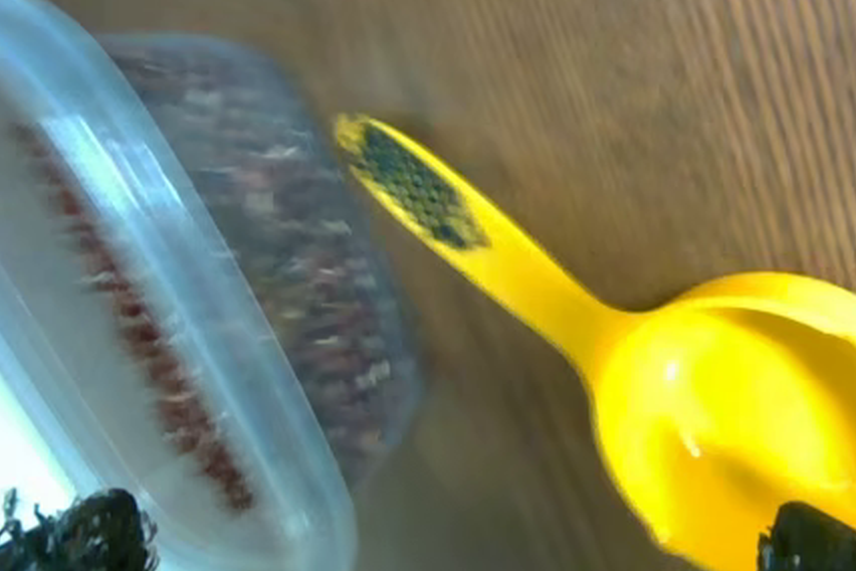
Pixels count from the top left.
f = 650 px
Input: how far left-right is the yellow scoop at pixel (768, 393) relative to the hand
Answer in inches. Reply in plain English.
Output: The left/right displacement of the yellow scoop at pixel (768, 393) relative to the tool tip is 2.7 inches right.
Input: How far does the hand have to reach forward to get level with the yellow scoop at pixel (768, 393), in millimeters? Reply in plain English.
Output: Along the tool axis, the yellow scoop at pixel (768, 393) sits beyond the tool tip by 50 millimeters.
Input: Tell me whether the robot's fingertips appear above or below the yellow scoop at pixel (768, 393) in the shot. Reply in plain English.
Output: In the shot, the robot's fingertips are below the yellow scoop at pixel (768, 393).
